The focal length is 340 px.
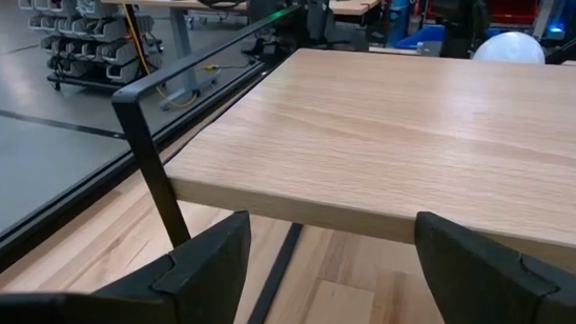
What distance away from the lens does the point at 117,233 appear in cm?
32.6

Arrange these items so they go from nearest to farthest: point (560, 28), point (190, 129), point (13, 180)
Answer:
point (190, 129), point (13, 180), point (560, 28)

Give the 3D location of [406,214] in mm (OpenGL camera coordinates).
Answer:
(40, -18, -114)

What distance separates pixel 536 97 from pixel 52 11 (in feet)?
10.966

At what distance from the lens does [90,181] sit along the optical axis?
0.374m

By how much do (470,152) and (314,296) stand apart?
0.161 meters

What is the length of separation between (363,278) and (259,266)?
0.085 m

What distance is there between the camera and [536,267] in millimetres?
64

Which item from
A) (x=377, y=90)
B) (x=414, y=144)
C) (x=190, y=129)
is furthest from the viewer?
(x=190, y=129)

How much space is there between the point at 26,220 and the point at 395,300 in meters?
0.338

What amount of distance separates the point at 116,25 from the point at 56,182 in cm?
136.1

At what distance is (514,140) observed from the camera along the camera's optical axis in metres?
0.158

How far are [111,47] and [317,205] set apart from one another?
306.8cm

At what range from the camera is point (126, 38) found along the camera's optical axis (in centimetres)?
274.7

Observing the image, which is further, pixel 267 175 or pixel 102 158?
pixel 102 158

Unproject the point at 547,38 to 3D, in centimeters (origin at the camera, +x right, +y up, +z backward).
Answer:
(255.4, 121.9, -322.5)

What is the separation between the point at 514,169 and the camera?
0.139 metres

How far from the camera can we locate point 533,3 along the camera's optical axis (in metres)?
3.320

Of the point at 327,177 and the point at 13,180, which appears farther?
the point at 13,180

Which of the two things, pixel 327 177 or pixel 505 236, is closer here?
pixel 505 236

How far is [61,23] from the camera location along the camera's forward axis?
2750 millimetres

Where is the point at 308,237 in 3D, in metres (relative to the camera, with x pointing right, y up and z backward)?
(0.019, -0.068, -0.307)

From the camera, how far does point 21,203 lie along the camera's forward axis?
68.84 inches
